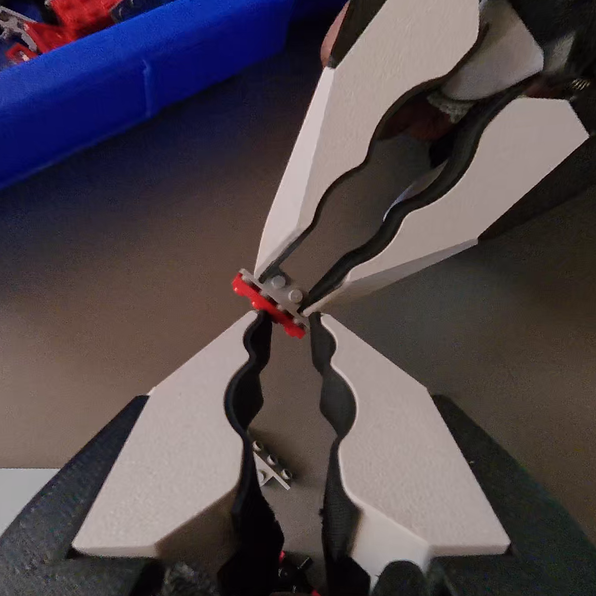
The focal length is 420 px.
Query: I want to know how far the surface at (x=473, y=545) is from the camera.
Result: 59 mm.
Query: how far away is the surface at (x=183, y=228) from the camera in this shot
Result: 189 mm.
Query: How far back from the lens is the surface at (x=486, y=373)?
Result: 193 mm.
Query: Depth reading at the surface at (x=372, y=514)?
Result: 64 mm.
Query: I wonder if the surface at (x=527, y=160) is further away from the camera than the surface at (x=201, y=16). Yes or no?
Result: No.
Query: If I'm looking through this camera, how far away is the surface at (x=297, y=306)?
Result: 149 mm.
Query: Any idea how far the surface at (x=201, y=16) is from the surface at (x=297, y=306)?
Result: 105 mm.
